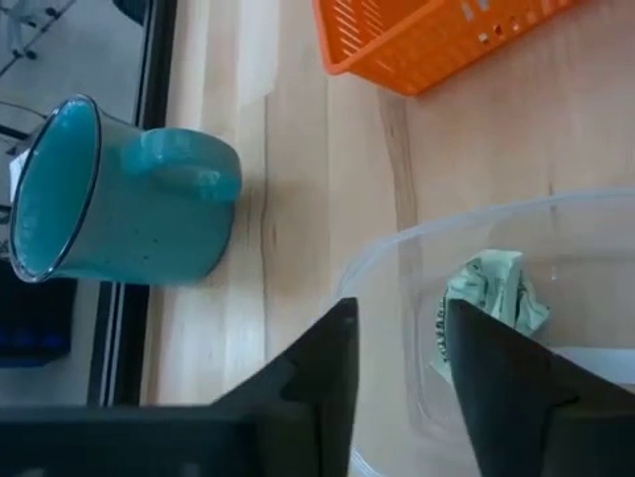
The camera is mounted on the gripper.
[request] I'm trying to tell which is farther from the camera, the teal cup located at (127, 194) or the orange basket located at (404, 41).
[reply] the teal cup
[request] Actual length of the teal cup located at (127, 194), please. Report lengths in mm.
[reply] 137 millimetres
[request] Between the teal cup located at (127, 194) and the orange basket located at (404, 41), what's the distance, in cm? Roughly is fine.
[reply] 16 centimetres
